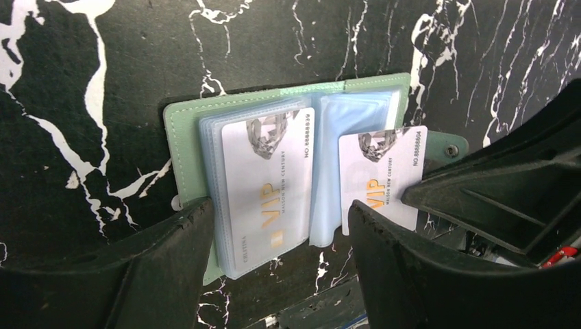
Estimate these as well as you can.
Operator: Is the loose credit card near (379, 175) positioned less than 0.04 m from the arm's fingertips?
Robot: no
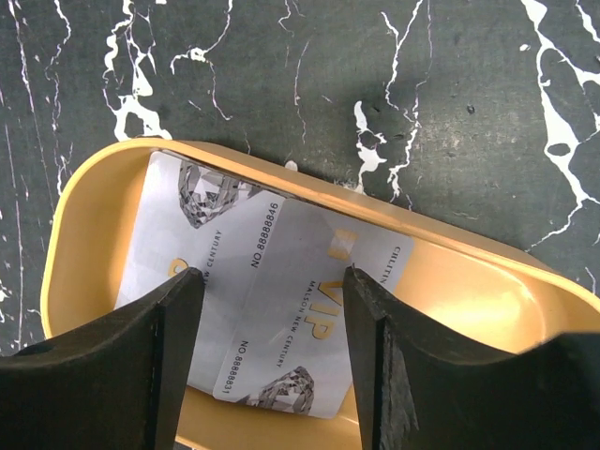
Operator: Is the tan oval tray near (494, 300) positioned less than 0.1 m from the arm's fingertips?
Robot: yes
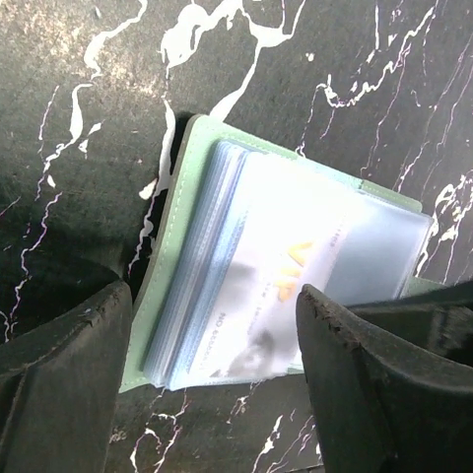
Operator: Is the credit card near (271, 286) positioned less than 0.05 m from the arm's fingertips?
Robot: yes
